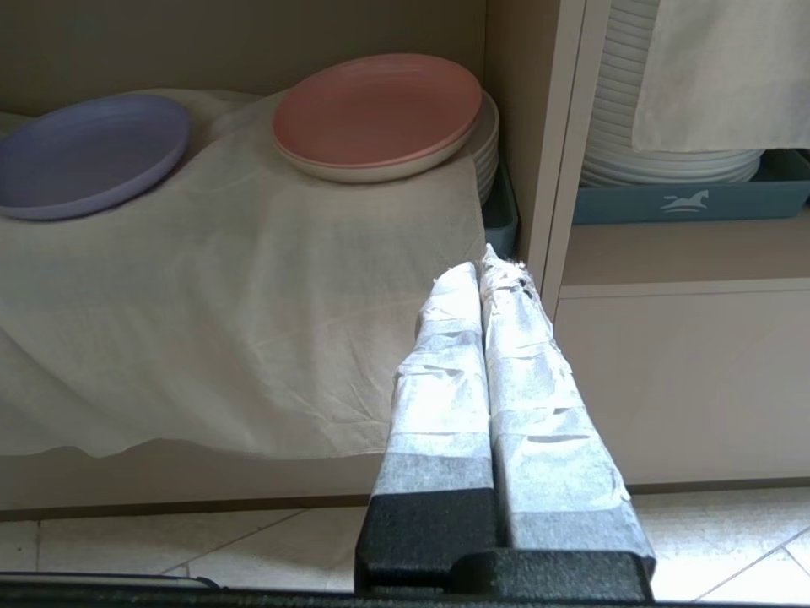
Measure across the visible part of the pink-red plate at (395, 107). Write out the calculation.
Physical span ≈ 19.1 cm
Edges: (273, 130), (481, 92)
Span in the image = √((481 - 273)² + (130 - 92)²) = 211 px
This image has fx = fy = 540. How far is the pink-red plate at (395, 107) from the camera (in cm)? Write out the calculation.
Distance = focal length · physical span / span in the image = 540 · 19.1 / 211 = 48.9 cm
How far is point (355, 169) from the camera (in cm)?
43.1
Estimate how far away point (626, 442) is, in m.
0.63
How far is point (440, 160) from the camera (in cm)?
44.4
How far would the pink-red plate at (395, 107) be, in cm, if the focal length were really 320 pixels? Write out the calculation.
Distance = focal length · physical span / span in the image = 320 · 19.1 / 211 = 29.0 cm
